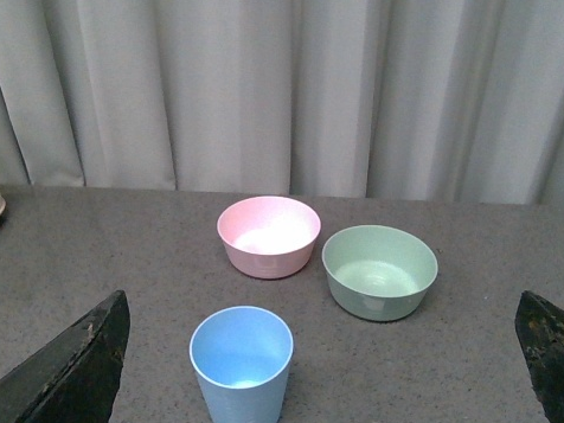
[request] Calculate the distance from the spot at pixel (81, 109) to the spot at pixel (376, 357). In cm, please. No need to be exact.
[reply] Roughly 50 cm.
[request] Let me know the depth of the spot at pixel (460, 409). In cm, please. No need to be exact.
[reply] Roughly 40 cm.
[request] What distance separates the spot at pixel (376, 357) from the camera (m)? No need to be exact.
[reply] Roughly 0.44 m.
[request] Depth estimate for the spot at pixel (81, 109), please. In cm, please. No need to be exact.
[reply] Roughly 65 cm.
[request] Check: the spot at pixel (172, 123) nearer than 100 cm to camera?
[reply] Yes.
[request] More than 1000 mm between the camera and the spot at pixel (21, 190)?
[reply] No.
